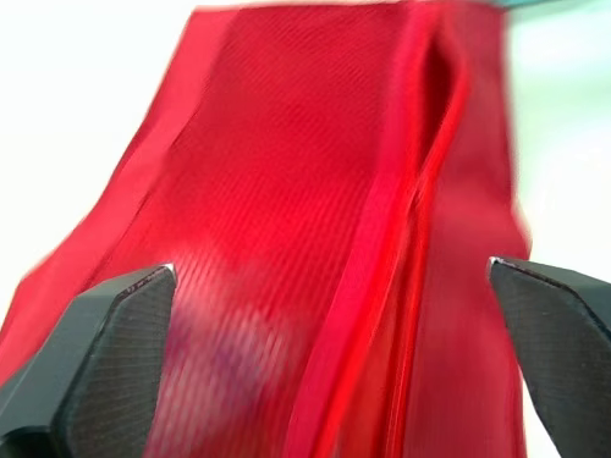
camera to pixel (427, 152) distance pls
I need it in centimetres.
Depth: 17.6 centimetres.
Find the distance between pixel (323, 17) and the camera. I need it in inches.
Roughly 9.6 inches.
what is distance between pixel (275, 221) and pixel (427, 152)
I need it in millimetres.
Roughly 61 millimetres in a straight line.
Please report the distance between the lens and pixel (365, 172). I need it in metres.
Depth: 0.176 metres.
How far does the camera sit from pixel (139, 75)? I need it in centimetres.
Somewhere near 25.6 centimetres.
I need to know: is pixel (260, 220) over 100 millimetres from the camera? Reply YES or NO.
YES
